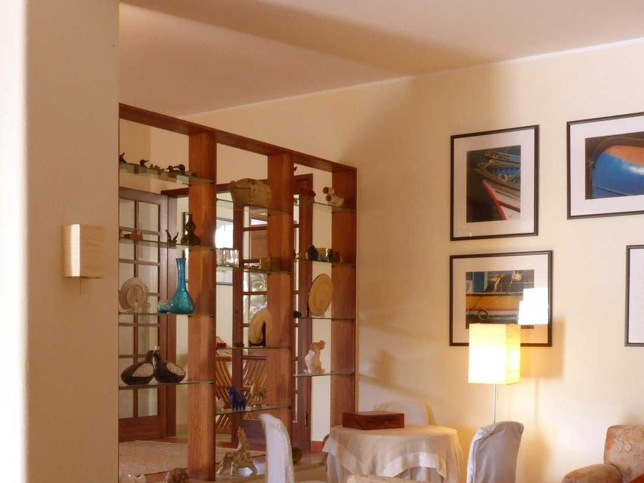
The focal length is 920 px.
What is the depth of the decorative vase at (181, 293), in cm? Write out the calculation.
Opposite edges: (182, 257), (182, 314)
Physical span ≈ 33.3 cm
Span in pixels = 314 − 257 = 57 px
Distance = focal length × physical span / span in pixels = 920 × 33.3 / 57 = 537.5 cm
